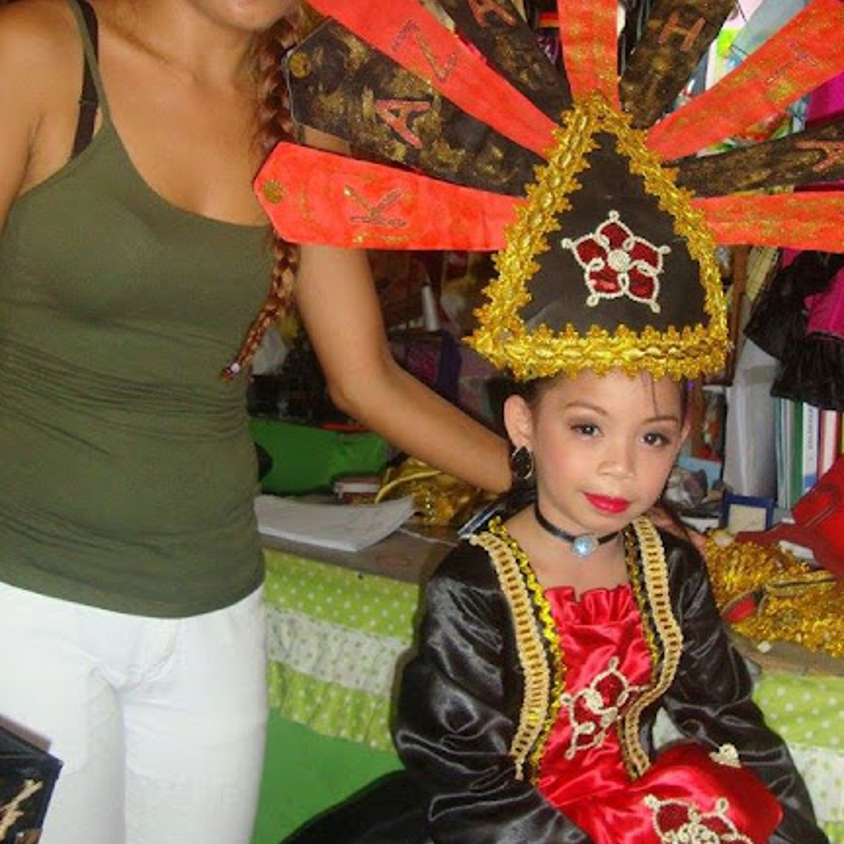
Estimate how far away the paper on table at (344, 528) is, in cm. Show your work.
Opposite edges: (255, 513), (413, 516)
True span ≈ 31.1 cm
Span in the image = √((413 - 255)² + (516 - 513)²) = 158 px
Focal length ≈ 1080 px
Distance from the camera = focal length × true span / span in the image = 1080 × 31.1 / 158 = 212.6 cm
